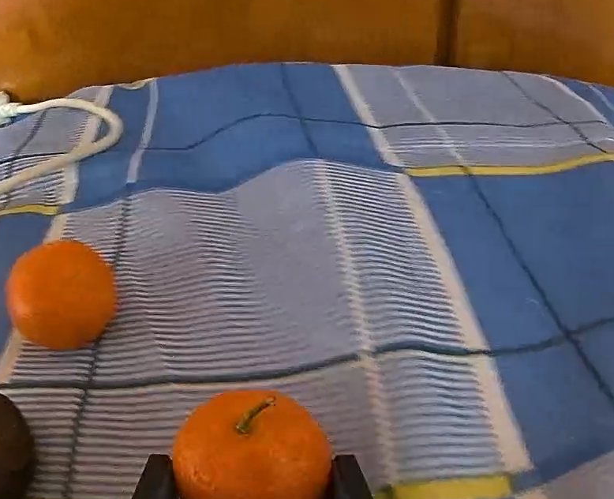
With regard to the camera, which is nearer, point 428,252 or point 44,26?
point 428,252

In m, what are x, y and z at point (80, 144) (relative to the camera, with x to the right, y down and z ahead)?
(-0.130, -0.067, 0.261)

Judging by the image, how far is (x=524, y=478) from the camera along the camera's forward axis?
11.4 cm

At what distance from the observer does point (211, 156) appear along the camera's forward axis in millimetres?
239

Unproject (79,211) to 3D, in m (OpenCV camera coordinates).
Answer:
(-0.107, -0.021, 0.214)

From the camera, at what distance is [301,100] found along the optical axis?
0.931 ft

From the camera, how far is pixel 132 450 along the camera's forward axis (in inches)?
4.93

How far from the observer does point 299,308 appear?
164 mm

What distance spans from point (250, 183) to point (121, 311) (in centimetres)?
8.5

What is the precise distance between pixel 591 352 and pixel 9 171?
0.957 ft

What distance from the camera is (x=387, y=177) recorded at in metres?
0.223

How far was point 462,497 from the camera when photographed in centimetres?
11.2

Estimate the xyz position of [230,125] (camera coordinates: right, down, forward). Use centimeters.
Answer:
(-4.1, -7.0, 26.3)

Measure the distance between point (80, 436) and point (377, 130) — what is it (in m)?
0.209

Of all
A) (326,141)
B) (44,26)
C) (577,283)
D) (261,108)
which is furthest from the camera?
(44,26)

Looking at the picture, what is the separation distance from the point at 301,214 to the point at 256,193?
1.00 inches

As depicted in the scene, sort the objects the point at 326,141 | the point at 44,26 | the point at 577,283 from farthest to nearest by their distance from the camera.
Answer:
1. the point at 44,26
2. the point at 326,141
3. the point at 577,283

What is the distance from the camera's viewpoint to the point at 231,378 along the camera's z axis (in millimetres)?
144

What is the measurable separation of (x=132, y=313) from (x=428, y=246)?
11.5cm

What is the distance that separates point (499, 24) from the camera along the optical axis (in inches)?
13.73

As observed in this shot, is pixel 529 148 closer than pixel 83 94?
Yes

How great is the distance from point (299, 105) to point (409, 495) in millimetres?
224

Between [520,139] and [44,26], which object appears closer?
[520,139]
